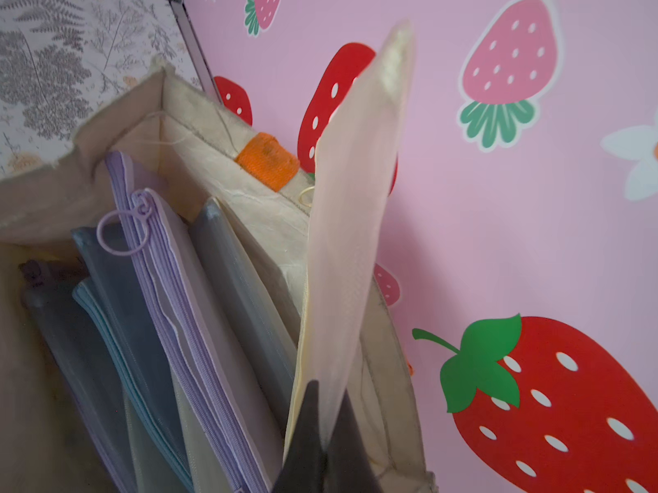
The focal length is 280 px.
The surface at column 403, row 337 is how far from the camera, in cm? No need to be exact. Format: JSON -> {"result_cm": 34}
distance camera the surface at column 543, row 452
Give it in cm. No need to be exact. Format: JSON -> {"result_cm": 25}
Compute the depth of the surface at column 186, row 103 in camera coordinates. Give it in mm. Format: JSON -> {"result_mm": 179}
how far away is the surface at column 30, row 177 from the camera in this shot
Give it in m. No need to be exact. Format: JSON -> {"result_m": 0.12}
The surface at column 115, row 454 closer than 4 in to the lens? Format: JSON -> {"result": false}
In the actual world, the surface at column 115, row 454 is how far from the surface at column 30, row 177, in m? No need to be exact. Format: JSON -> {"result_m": 0.18}
